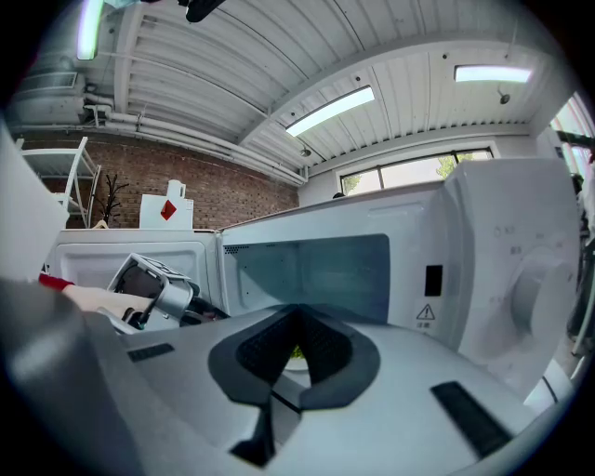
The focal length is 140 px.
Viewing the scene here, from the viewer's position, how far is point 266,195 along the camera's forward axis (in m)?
2.724

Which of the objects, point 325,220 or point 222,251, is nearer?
point 325,220

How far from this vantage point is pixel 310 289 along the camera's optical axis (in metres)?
0.439

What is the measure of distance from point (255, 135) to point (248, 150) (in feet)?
1.084

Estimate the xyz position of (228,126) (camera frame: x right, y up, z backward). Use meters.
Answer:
(-1.008, 1.600, -1.668)

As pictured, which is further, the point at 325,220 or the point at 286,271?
the point at 286,271

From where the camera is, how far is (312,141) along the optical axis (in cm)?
224.7

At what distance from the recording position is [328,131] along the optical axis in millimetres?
1970

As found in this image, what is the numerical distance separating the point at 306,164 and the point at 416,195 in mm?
3382

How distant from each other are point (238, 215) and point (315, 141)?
1.877 metres

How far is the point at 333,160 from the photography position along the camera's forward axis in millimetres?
2811

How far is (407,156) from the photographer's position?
79.19 inches

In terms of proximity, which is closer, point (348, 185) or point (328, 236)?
point (328, 236)

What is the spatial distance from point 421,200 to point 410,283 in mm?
58

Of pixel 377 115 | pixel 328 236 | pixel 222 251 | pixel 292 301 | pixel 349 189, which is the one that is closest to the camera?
pixel 328 236

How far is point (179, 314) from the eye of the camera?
0.098m

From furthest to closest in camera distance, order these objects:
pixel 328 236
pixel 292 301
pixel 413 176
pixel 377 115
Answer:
pixel 413 176 → pixel 377 115 → pixel 292 301 → pixel 328 236

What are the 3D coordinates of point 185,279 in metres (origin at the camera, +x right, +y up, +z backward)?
(-0.137, -0.056, -0.144)

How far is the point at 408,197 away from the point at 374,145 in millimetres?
3057

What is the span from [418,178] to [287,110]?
244.5cm

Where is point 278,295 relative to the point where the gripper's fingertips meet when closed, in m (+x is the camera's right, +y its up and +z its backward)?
(-0.044, -0.123, -0.278)

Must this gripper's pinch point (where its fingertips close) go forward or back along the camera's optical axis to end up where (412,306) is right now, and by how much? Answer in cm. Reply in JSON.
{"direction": "back", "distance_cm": 2.9}

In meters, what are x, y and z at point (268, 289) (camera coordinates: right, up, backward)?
(-0.077, -0.152, -0.367)

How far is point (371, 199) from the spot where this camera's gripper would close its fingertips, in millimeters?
103

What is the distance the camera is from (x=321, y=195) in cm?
312.7

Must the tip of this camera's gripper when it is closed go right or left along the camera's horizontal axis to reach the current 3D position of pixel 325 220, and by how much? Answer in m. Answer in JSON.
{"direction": "right", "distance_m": 0.034}

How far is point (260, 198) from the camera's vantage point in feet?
8.603
